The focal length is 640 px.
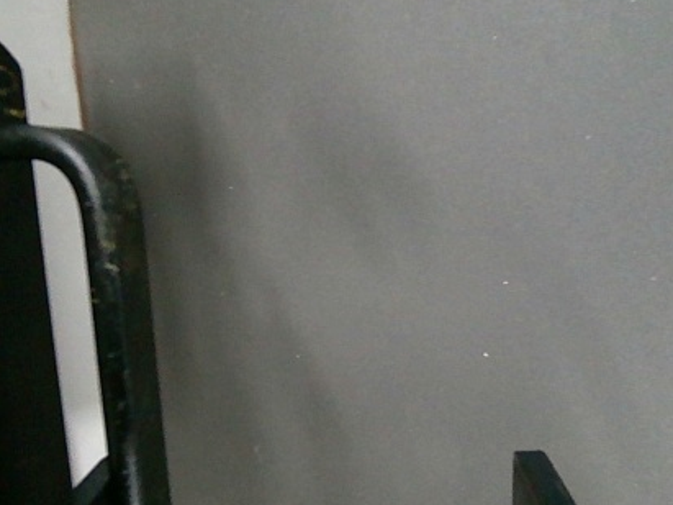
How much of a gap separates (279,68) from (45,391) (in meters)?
0.16

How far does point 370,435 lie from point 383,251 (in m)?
0.08

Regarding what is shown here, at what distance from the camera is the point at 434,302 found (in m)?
0.27

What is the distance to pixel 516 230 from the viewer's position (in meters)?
0.26

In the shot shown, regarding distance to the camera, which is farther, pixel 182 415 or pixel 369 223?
pixel 182 415

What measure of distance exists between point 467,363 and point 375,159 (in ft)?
0.32

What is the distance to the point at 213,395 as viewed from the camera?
0.30 metres

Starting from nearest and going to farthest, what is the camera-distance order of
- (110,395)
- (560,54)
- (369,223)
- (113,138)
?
(110,395) < (560,54) < (369,223) < (113,138)

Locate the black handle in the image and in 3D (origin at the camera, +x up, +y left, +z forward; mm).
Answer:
[125, 346], at (-19, 43, 132)

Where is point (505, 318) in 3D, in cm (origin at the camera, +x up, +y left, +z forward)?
(-2.8, -7.2, 26.5)

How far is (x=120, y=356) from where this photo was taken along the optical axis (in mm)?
133

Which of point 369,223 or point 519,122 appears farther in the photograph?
point 369,223

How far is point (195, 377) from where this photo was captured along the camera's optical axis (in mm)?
306

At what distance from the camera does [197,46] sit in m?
0.29

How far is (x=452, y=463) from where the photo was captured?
279 millimetres

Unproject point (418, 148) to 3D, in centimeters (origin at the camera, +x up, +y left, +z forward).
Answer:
(4.4, -3.5, 26.6)

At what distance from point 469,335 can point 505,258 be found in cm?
3.7

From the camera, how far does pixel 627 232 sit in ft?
0.82
